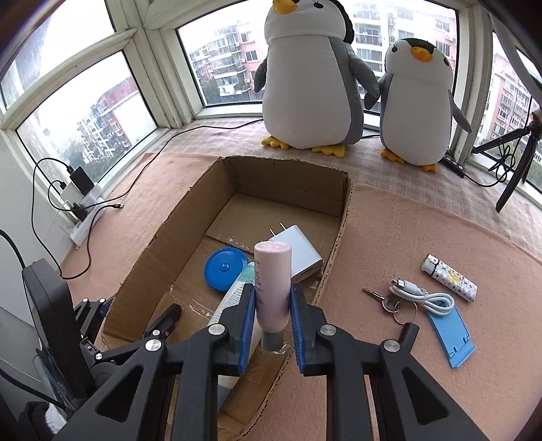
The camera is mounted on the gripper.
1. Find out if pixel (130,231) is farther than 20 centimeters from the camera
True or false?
true
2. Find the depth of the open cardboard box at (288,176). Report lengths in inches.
9.0 inches
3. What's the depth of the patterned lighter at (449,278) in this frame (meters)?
0.159 meters
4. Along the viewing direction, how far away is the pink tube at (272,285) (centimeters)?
10.6 centimeters
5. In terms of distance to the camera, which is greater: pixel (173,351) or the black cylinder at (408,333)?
the black cylinder at (408,333)
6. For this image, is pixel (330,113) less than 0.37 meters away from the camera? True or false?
true
